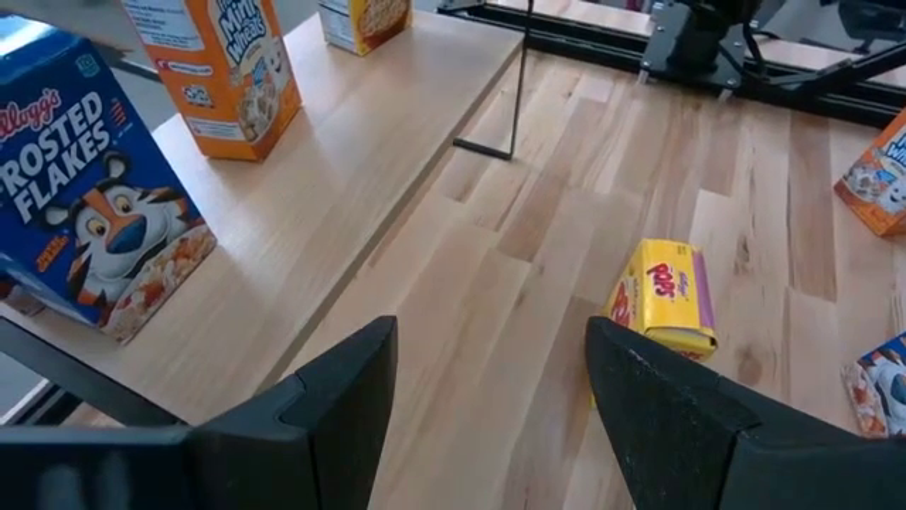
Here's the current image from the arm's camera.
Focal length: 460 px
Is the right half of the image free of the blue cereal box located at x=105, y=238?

Yes

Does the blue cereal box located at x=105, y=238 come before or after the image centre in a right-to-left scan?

After

